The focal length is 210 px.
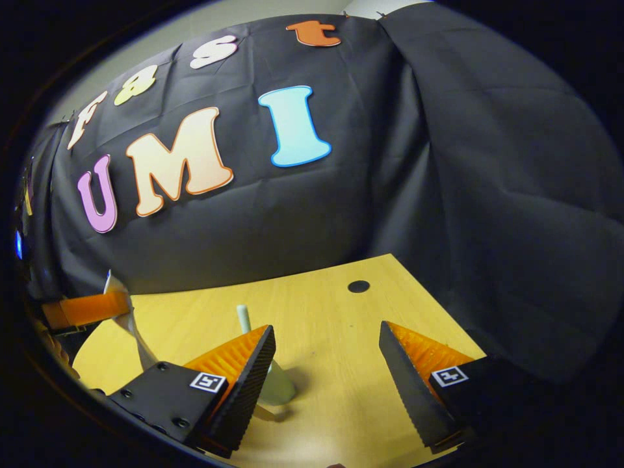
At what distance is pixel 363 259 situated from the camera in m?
0.668

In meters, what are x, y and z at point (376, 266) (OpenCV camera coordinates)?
(0.181, 0.102, 0.556)

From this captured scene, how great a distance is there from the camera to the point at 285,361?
0.293 m

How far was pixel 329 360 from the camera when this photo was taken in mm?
280

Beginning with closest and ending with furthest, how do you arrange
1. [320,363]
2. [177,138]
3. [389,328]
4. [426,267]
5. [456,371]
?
[456,371]
[389,328]
[320,363]
[177,138]
[426,267]

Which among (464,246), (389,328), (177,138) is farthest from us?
(464,246)

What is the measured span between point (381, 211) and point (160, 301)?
2.872 ft

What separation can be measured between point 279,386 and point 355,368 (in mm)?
123

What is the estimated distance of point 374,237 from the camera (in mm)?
653

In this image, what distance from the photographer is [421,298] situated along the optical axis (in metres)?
0.368

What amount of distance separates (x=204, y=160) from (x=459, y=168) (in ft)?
2.562

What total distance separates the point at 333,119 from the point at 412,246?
1.761 feet

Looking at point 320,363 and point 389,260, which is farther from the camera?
point 389,260

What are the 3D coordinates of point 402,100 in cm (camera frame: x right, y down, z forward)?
(29.7, -52.4, 52.1)

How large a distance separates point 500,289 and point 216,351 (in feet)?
2.407

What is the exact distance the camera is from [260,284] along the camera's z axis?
60.8 centimetres

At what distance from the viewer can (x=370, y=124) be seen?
54.5cm

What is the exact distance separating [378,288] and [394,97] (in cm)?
69.0

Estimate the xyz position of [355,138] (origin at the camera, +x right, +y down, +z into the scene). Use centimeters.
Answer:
(12.5, -32.9, 55.7)

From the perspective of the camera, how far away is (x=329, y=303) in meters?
0.440

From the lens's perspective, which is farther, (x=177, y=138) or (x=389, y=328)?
(x=177, y=138)

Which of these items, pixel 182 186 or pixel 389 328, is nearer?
pixel 389 328

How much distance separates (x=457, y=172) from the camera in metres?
0.510
